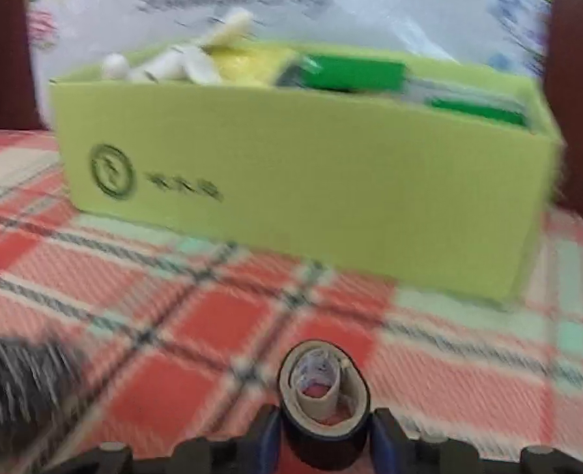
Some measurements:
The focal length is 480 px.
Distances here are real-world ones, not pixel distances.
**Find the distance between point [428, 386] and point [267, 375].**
2.5 inches

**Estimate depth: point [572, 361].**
7.4 inches

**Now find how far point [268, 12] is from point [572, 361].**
12.6 inches

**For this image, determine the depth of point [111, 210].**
11.3 inches

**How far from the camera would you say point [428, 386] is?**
7.1 inches

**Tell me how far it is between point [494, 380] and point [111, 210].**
9.3 inches

